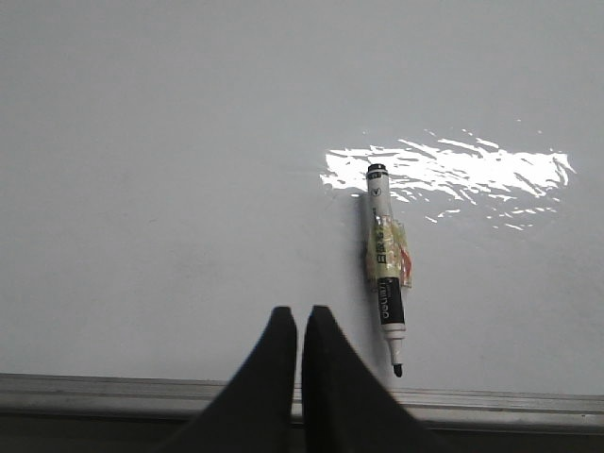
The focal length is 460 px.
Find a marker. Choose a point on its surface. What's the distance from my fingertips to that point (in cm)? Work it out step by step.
Where the fingertips would meet: at (301, 339), depth ≈ 11.6 cm
Marker: at (389, 263), depth ≈ 29.1 cm
Ahead = object depth - fingertip depth = 29.1 - 11.6 = 17.5 cm
Right of the fingertips ≈ 5.5 cm
Down from the fingertips ≈ 0.2 cm
Straight-line distance = √(ahead² + right² + down²) = √(17.5² + 5.5² + 0.2²) = 18.3 cm
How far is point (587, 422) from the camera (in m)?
0.28
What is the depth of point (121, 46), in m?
0.38
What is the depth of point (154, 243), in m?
0.32
